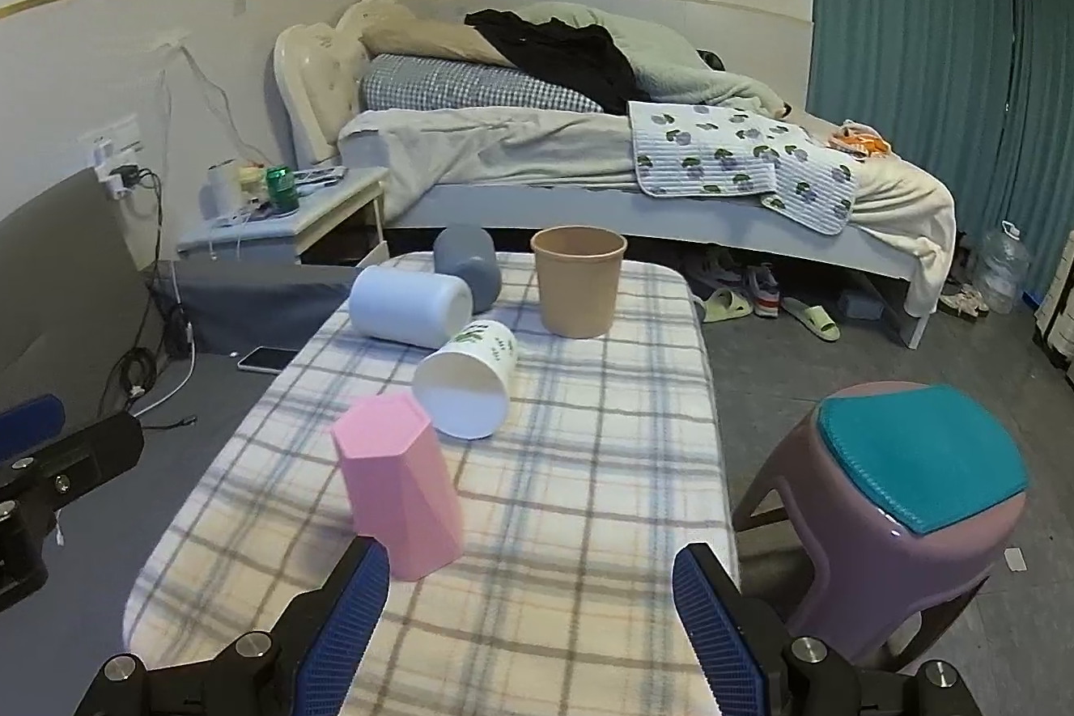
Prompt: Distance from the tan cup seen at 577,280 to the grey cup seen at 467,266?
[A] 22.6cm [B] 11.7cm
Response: [B]

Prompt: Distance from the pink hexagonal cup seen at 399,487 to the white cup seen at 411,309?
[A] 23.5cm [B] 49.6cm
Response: [A]

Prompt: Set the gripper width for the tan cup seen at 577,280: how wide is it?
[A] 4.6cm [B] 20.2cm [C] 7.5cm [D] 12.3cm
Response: [C]

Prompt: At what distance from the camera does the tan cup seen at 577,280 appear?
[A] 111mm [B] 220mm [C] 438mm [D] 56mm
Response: [C]

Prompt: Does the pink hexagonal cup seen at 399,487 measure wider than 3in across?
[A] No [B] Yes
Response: [A]

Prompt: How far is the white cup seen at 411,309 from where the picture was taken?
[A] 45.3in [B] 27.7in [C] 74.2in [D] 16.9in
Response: [D]

